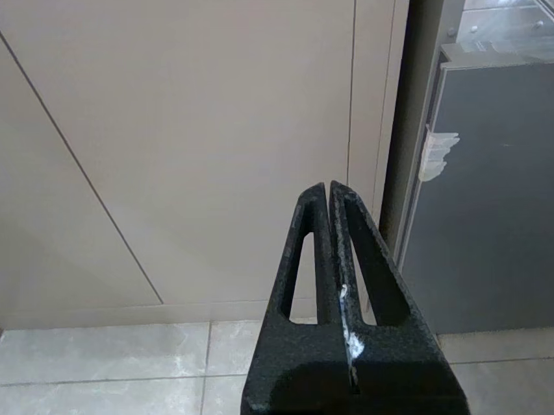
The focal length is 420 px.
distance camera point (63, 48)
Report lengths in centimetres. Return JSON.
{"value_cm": 56.3}

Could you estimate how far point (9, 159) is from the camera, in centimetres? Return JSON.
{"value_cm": 70.3}

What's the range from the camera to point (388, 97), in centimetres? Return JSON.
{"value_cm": 63.3}

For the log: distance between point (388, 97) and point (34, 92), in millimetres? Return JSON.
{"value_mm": 511}

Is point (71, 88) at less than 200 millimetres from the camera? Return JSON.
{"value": false}

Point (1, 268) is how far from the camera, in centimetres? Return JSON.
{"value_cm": 93.8}

